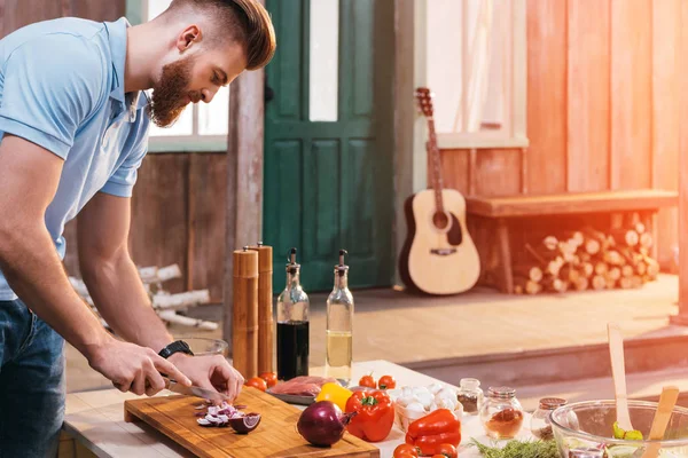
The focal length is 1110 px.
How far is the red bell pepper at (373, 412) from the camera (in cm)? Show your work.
Endpoints: (371, 388), (371, 442)
Actual span ≈ 11.0 cm
Apparent span = 442 − 388 = 54 px
Depth = focal length × actual span ÷ apparent span = 1110 × 11.0 ÷ 54 = 226.1 cm
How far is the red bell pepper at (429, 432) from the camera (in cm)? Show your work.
Endpoints: (406, 432), (461, 432)
Actual span ≈ 10.8 cm
Apparent span = 461 − 406 = 55 px
Depth = focal length × actual span ÷ apparent span = 1110 × 10.8 ÷ 55 = 218.0 cm
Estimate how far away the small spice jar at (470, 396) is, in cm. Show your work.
Endpoints: (470, 377), (470, 414)
Actual span ≈ 8.4 cm
Apparent span = 414 − 377 = 37 px
Depth = focal length × actual span ÷ apparent span = 1110 × 8.4 ÷ 37 = 252.0 cm
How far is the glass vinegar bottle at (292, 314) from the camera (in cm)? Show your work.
Endpoints: (293, 248), (292, 379)
Actual span ≈ 32.6 cm
Apparent span = √((293 − 292)² + (379 − 248)²) = 131 px
Depth = focal length × actual span ÷ apparent span = 1110 × 32.6 ÷ 131 = 276.2 cm
